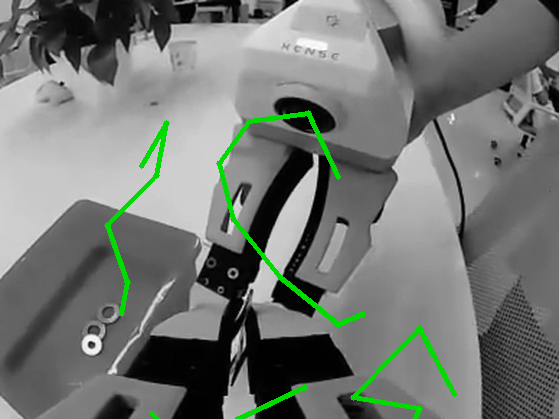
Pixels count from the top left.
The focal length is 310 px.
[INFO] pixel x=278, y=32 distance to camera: 0.090 metres
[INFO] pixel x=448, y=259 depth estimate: 0.272 metres
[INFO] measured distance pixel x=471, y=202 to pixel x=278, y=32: 1.954 metres
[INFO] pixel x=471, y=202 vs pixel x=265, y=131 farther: Pixel x=471, y=202
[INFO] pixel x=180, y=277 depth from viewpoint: 0.194 metres
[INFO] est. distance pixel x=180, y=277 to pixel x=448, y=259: 0.250 metres
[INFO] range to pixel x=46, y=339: 0.168 metres
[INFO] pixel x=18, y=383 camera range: 0.130 metres
